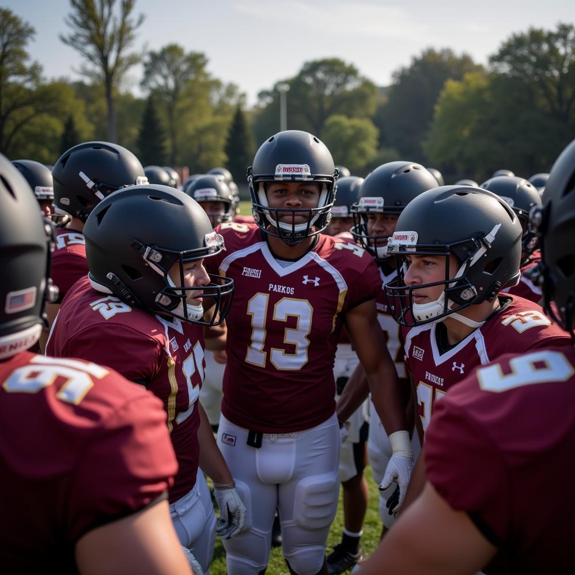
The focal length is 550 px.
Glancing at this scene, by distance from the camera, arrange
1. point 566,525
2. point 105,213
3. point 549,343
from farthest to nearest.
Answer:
point 105,213 > point 549,343 > point 566,525

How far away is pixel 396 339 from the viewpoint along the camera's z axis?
3.96m

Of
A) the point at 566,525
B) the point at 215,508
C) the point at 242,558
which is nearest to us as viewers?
the point at 566,525

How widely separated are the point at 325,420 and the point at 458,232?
134 centimetres

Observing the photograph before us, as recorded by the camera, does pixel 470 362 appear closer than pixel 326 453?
Yes

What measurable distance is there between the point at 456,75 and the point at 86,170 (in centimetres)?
7113

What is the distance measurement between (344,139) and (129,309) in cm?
5276

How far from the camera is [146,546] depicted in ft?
3.94

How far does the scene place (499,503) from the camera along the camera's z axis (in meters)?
1.20

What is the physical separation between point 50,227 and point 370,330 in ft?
6.60

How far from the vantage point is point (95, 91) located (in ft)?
142

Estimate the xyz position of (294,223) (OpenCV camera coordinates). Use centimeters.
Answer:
(4, -36, 307)

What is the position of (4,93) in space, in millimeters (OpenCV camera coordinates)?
(-13266, -9084, 25913)

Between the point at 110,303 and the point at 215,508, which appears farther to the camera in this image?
the point at 215,508

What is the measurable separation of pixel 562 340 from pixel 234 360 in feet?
5.75

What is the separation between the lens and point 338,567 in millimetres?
4009

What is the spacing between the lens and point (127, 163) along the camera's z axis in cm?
375

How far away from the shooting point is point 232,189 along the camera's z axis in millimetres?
9933

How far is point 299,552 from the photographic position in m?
3.07

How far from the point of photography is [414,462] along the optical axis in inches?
132

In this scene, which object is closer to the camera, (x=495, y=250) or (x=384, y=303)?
(x=495, y=250)

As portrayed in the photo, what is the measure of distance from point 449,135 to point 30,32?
1273 inches

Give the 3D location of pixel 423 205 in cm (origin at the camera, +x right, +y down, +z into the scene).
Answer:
(65, -39, 267)
